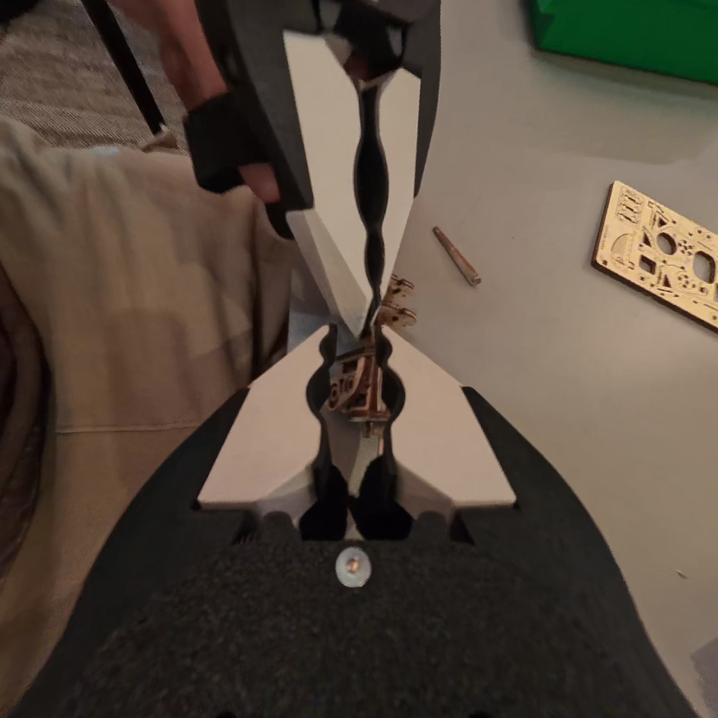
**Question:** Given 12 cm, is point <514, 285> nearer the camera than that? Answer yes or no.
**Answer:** no

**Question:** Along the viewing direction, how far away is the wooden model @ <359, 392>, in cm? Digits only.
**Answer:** 15.2

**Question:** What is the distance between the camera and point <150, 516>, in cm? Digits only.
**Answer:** 6.0

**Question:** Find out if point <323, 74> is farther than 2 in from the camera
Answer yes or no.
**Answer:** yes

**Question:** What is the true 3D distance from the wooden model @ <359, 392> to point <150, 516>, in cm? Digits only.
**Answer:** 10.1

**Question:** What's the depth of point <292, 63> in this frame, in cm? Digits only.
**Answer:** 8.0

